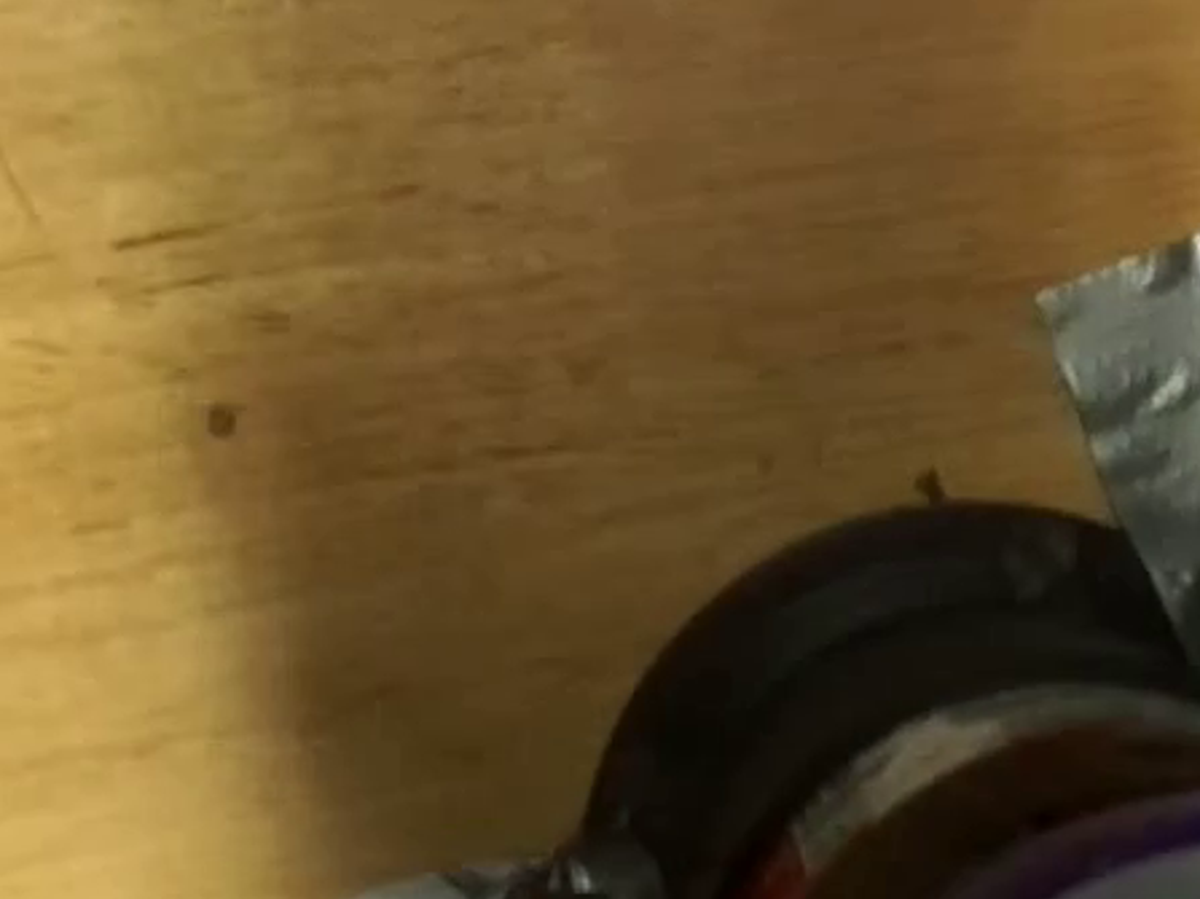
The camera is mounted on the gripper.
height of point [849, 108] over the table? 0 mm.
